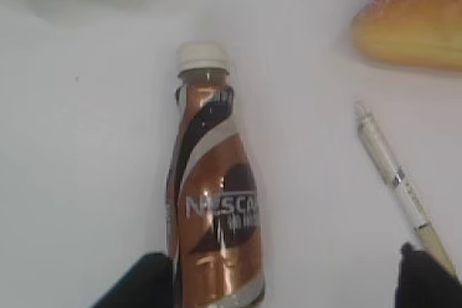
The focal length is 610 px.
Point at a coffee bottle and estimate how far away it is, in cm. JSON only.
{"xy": [212, 195], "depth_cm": 35.7}
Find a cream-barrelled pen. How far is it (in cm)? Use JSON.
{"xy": [369, 133], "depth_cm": 41.7}
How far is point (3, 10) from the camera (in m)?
0.413
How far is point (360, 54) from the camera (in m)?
0.432
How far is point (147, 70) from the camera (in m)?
0.417
